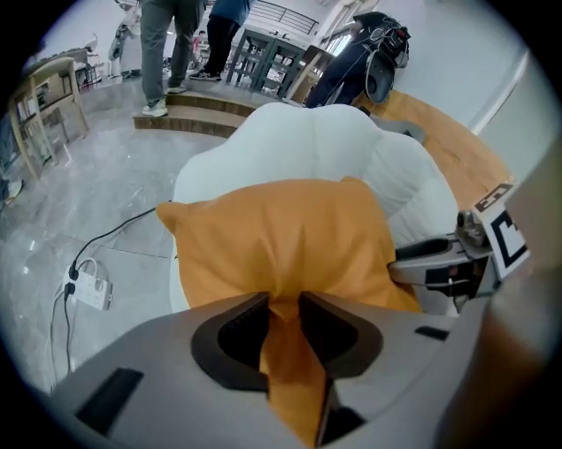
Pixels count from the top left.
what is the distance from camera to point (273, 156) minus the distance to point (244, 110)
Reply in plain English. Something like -25.5 inches.
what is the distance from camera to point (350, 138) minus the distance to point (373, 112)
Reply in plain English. Something like -18.6 inches.
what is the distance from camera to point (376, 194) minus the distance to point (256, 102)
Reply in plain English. Something like -24.7 inches.
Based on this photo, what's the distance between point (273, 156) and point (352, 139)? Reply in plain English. Around 9.5 inches, point to point.
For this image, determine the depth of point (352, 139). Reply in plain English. Its depth is about 12.3 inches.
